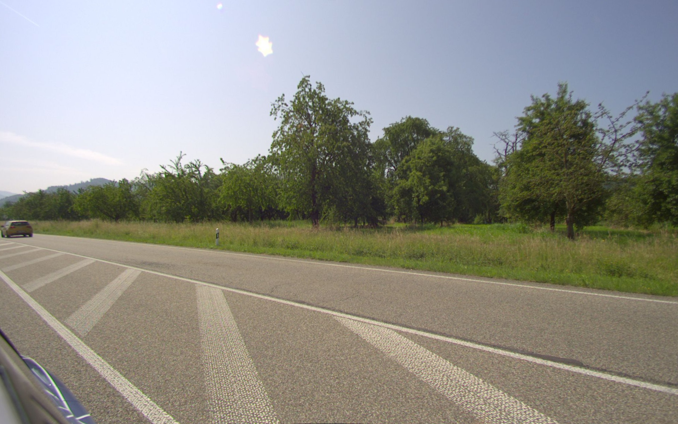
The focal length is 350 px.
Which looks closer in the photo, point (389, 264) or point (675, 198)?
point (389, 264)

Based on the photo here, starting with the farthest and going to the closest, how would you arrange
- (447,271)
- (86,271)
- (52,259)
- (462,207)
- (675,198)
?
(462,207), (675,198), (52,259), (86,271), (447,271)

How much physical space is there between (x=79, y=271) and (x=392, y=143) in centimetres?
5102

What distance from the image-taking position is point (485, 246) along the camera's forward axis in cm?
1180

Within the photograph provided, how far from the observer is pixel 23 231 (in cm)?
2946

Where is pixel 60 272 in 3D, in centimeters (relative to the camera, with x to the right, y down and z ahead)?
(-775, 169, 998)

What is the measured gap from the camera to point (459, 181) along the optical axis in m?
29.8

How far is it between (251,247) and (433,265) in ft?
27.0

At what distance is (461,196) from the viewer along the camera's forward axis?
29073 mm

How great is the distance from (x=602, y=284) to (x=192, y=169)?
38.0 m

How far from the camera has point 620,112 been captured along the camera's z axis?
13.6 m

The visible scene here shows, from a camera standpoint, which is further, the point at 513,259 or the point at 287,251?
the point at 287,251

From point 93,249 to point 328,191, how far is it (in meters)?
14.5

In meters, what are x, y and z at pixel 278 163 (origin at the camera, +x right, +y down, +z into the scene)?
(-3.72, -3.13, 23.80)

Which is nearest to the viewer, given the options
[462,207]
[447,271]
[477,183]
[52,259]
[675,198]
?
[447,271]

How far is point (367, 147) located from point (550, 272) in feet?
55.4

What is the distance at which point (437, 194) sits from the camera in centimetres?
2505

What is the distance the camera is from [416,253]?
12.3m

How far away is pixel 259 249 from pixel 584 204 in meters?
15.9

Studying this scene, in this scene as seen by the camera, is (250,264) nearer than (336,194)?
Yes

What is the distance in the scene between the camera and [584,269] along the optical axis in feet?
30.4

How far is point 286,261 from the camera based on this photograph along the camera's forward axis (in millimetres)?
11810

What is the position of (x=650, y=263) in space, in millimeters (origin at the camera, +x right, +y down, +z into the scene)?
(7418, 1205, 8244)
